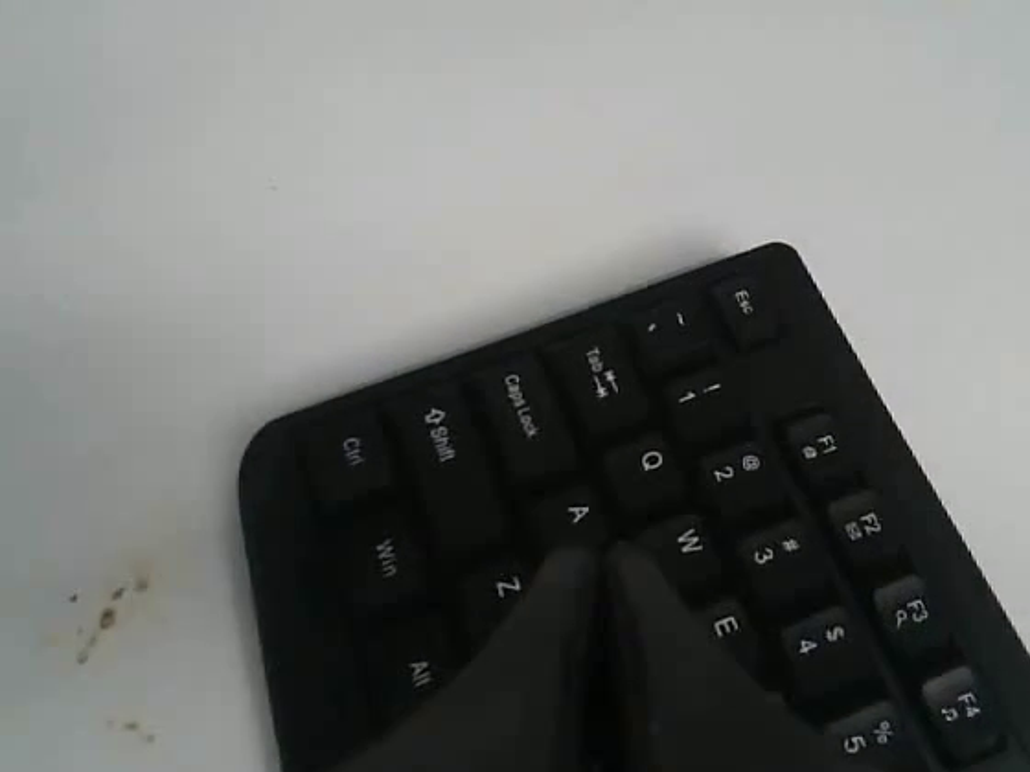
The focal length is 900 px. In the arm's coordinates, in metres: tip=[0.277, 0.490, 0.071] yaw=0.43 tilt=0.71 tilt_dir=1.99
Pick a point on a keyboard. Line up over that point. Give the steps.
Keyboard: at (696, 418)
Spot straight below the gripper: (583, 690)
Offset right in the image: about 0.023 m
Offset up in the image: about 0.058 m
Image right, in the arm's axes = (cos(yaw), sin(yaw)) = (cos(0.43), sin(0.43)) = (0.909, 0.417)
Image up, in the arm's axes = (-sin(yaw), cos(yaw)) = (-0.417, 0.909)
Move = offset right * image right + offset up * image up = 0.023 * (0.909, 0.417) + 0.058 * (-0.417, 0.909) = (-0.003, 0.062) m
Goal = tip + move = (0.277, 0.490) + (-0.003, 0.062) = (0.274, 0.552) m
Distance to move = sqrt((-0.003)^2 + 0.062^2) = 0.062 m
Lined up to begin with (within 0.02 m)? 0.062 >= 0.02, so no
